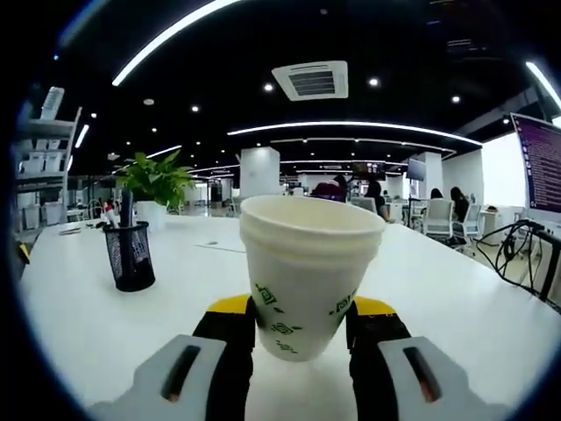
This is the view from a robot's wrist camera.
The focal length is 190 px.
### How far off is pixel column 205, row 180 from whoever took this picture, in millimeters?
5218 millimeters

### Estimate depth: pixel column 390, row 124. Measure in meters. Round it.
3.52 meters

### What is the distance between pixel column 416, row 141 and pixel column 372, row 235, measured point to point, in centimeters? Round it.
604 centimeters

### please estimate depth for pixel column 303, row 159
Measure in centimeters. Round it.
609 centimeters

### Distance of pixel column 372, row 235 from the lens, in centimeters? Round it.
7 centimeters

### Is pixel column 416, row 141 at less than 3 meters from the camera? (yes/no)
no

